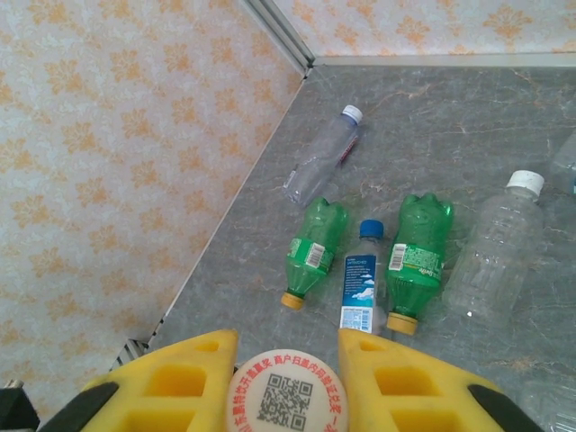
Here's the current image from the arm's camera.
<question>What's the actual width across the green bottle at (417, 256)?</question>
<answer>Approximately 55 millimeters</answer>
<question>What's the span of the green bottle at (417, 256) along its longest direction?</question>
<answer>Approximately 160 millimeters</answer>
<question>Roughly how far is the green bottle at (417, 256) from the cap at (531, 180) in the actual scene?</question>
<answer>Approximately 139 millimeters</answer>
